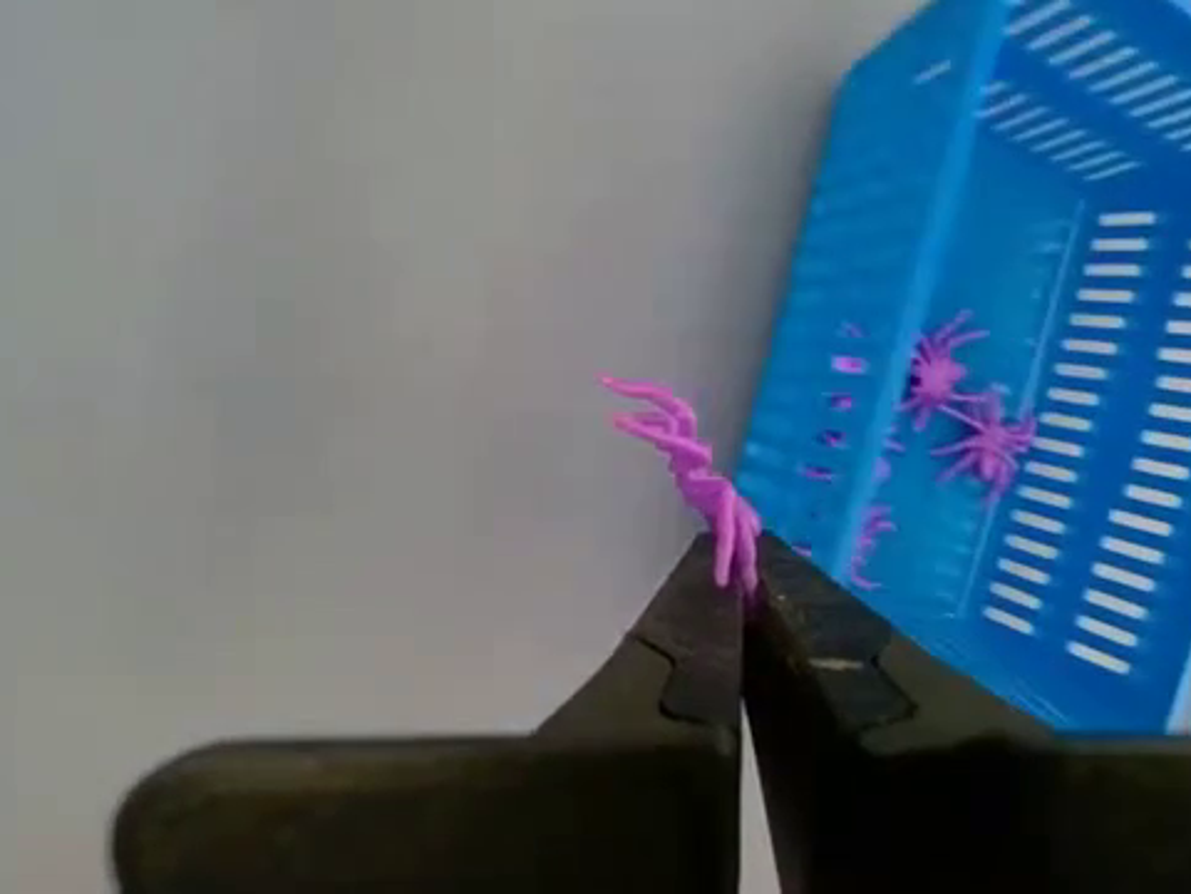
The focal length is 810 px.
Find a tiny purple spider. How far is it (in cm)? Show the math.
Pixel: (996, 443)
Opposite edges: (968, 470), (998, 396)
Span in pixels = sqrt((998 - 968)^2 + (470 - 396)^2) = 80 px
Real span ≈ 2.2 cm
Distance = focal length * real span / span in pixels = 810 * 2.2 / 80 = 22.3 cm
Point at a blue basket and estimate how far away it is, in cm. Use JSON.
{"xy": [1085, 175], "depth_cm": 21.0}
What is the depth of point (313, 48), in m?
0.141
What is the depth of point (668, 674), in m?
0.067
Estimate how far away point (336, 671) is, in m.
0.160
